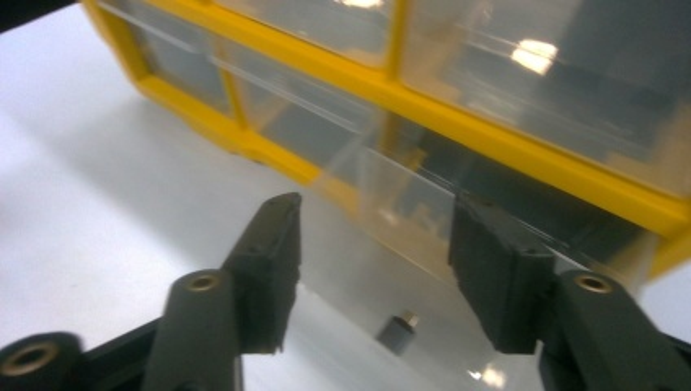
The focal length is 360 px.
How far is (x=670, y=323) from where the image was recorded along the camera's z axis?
0.714 ft

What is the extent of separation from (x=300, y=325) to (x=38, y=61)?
39.3 centimetres

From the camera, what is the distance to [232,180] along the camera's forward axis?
27.7 centimetres

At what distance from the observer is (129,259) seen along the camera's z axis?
0.237 meters

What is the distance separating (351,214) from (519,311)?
0.131 metres

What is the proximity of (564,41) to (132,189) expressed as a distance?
286 millimetres

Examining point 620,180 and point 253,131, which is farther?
point 253,131

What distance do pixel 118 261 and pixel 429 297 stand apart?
20.7cm

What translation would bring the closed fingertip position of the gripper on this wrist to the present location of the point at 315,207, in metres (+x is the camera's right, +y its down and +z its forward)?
(-0.022, -0.001, 0.045)

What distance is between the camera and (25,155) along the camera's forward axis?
290mm

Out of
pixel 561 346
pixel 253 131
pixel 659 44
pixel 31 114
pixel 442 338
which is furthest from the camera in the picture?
pixel 31 114

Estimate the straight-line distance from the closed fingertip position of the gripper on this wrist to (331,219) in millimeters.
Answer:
72

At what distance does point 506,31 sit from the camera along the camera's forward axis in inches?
4.79

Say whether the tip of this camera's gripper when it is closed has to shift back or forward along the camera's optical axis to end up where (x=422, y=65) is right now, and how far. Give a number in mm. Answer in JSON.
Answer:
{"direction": "forward", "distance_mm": 31}

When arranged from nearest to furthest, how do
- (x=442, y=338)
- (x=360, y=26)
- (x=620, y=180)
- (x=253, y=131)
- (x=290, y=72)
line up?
(x=620, y=180)
(x=360, y=26)
(x=290, y=72)
(x=442, y=338)
(x=253, y=131)

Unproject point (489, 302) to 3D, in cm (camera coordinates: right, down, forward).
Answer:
(3.3, 2.4, 8.0)

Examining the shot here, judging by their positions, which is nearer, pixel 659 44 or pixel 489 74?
pixel 659 44

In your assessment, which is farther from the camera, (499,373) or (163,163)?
(163,163)

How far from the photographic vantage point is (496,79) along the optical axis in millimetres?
132

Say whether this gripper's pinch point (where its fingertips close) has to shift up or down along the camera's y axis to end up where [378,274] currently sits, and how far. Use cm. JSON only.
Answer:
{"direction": "down", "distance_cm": 4.5}

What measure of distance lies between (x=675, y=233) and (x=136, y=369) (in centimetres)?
16.1

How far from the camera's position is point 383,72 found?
159mm

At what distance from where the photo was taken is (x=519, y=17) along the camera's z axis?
0.117m

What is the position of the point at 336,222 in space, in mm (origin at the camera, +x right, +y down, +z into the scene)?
(-4, 15, 190)

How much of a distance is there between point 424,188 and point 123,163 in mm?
253

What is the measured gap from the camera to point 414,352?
0.205m

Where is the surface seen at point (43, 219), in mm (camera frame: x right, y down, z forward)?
(-219, 17, 255)
